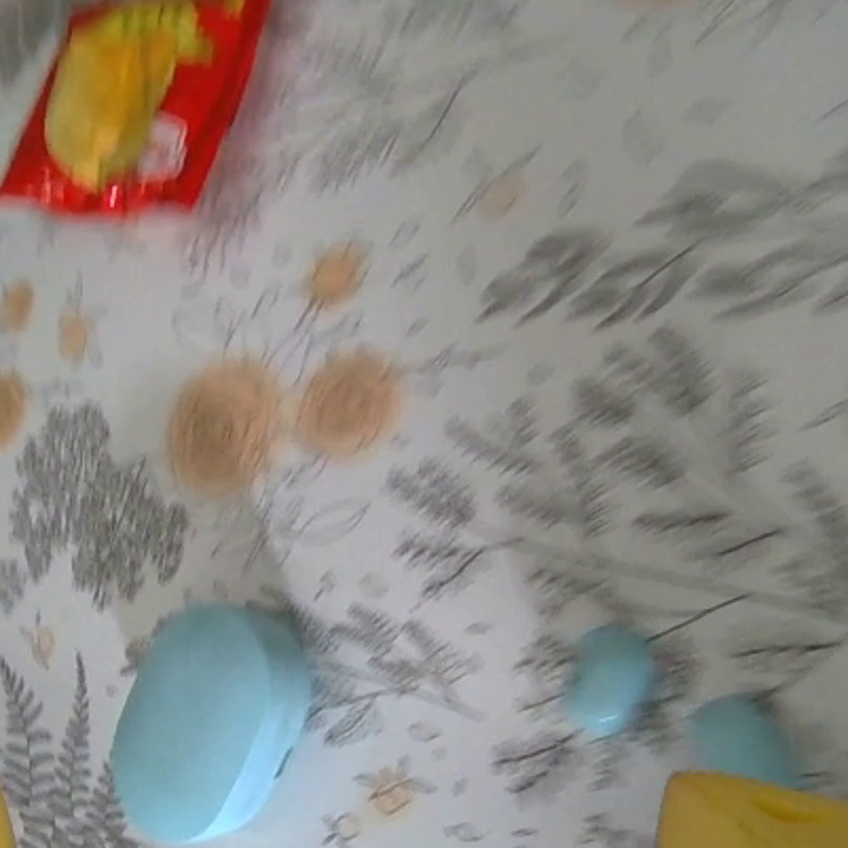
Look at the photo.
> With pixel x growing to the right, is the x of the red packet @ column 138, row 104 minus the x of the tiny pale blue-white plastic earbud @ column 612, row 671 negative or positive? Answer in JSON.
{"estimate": "negative"}
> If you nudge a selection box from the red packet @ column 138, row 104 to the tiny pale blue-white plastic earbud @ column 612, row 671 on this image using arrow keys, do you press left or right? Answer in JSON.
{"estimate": "right"}
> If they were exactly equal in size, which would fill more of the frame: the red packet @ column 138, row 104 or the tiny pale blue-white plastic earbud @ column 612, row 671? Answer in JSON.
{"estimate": "the tiny pale blue-white plastic earbud"}
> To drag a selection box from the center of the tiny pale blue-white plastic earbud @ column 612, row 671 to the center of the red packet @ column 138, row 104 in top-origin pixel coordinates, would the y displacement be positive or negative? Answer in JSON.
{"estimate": "negative"}
